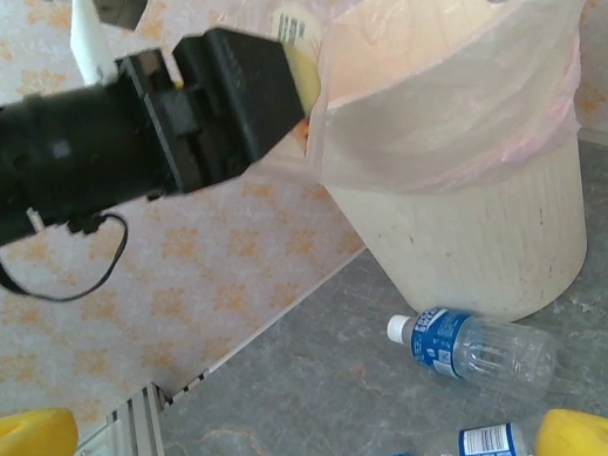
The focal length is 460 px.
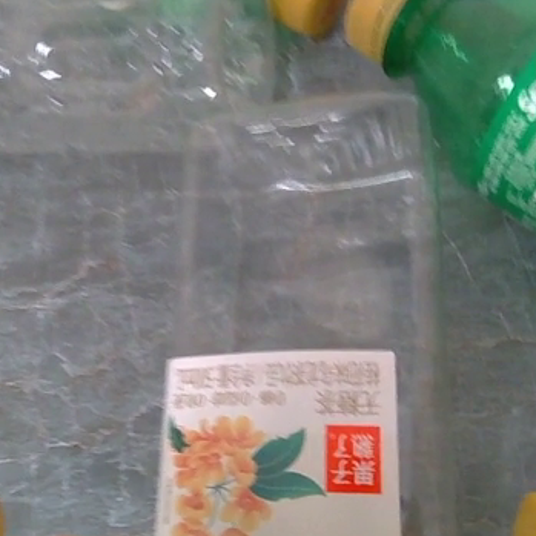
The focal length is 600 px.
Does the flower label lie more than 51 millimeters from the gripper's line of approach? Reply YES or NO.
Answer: NO
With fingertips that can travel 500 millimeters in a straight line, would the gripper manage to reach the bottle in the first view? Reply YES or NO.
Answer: YES
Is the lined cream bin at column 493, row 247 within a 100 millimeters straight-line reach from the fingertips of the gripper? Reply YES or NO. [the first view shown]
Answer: NO
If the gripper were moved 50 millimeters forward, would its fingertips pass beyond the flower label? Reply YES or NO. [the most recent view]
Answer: YES
